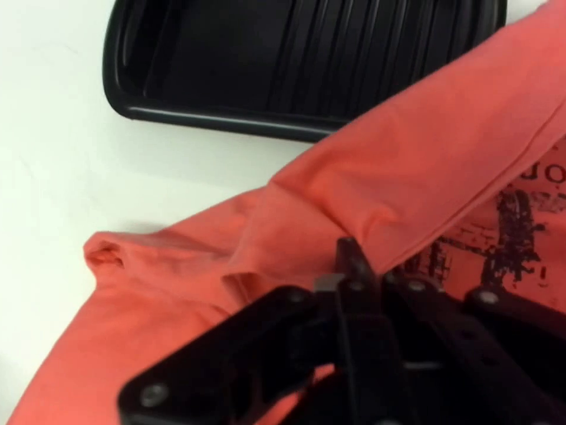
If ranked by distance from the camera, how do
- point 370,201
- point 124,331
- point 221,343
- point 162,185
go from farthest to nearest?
1. point 162,185
2. point 124,331
3. point 370,201
4. point 221,343

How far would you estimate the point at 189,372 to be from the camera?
0.09 m

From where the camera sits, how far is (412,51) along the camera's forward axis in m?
0.27

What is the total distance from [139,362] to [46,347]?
87 millimetres

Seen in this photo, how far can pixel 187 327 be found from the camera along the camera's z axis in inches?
9.90

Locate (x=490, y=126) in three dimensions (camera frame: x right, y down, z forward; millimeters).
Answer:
(86, -36, 180)

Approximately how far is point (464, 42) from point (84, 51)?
0.945 ft

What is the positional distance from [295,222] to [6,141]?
0.30 m

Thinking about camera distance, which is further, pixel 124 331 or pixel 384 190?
pixel 124 331

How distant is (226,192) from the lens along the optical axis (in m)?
0.29

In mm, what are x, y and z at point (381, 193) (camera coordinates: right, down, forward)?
(40, -8, 176)

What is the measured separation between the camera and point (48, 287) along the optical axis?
1.014ft

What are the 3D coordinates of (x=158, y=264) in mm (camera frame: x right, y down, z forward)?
(-75, 31, 261)

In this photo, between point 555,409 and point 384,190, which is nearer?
point 555,409

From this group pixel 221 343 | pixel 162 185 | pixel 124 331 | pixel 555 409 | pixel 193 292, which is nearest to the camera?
pixel 555 409

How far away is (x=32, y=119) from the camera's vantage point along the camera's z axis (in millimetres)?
350

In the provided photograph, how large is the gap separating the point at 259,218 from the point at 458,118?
9.3cm

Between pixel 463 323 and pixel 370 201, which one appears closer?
pixel 463 323

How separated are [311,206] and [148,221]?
0.525 feet

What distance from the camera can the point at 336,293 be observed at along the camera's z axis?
4.93 inches

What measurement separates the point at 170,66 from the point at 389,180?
0.22 metres

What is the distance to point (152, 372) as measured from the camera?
92 millimetres

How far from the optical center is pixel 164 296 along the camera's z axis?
10.27 inches
